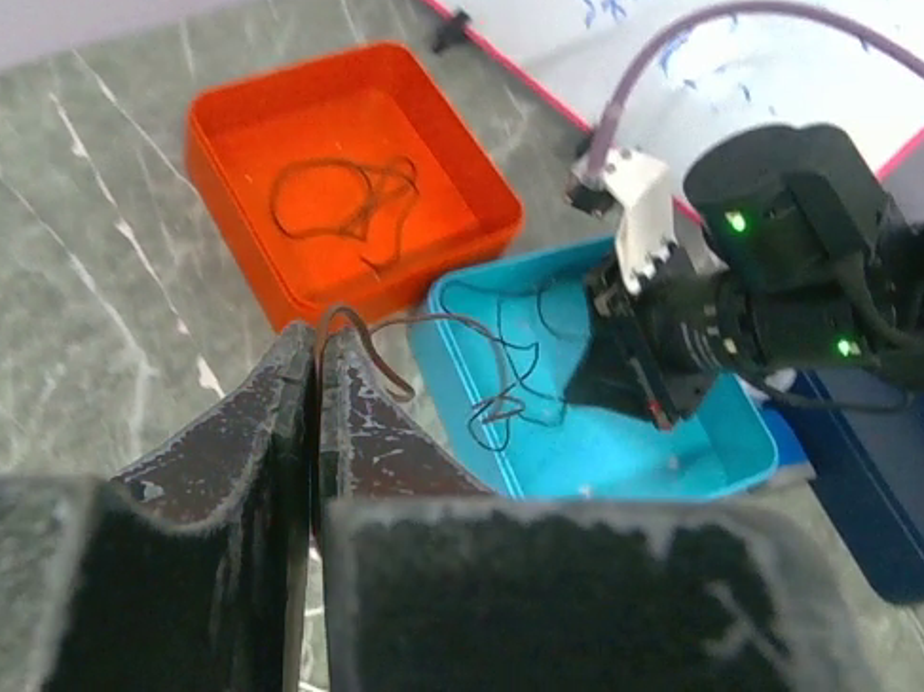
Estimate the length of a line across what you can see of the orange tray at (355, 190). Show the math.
True span ~ 19.7 cm
Edges: (287, 68), (416, 300)
Span in pixels = sqrt((416 - 287)**2 + (300 - 68)**2) = 265 px
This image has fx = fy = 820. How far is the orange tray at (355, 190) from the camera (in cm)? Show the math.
Distance = focal length * true span / span in pixels = 820 * 19.7 / 265 = 61.0 cm
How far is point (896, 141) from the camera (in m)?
0.577
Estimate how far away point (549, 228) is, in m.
0.641
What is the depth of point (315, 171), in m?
0.617
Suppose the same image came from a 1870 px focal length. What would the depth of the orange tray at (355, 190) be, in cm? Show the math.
Distance = focal length * true span / span in pixels = 1870 * 19.7 / 265 = 139.0 cm
